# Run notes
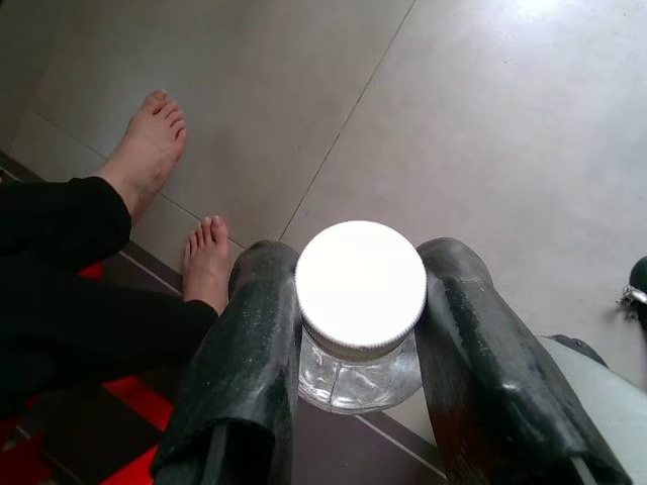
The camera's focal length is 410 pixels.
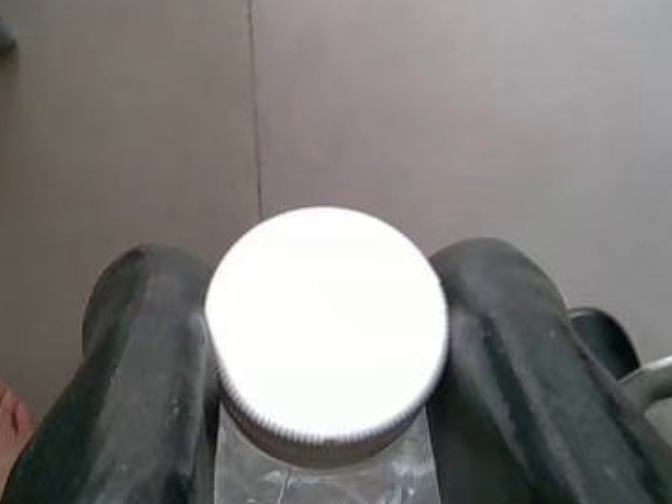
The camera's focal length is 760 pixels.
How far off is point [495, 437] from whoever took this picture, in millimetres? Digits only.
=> 69
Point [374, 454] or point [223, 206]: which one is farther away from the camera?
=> point [223, 206]
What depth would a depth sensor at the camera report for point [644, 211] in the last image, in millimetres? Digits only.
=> 604
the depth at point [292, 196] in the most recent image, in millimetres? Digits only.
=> 637
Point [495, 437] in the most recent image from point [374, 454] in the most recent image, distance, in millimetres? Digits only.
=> 22
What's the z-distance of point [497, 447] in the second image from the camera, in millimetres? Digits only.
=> 69
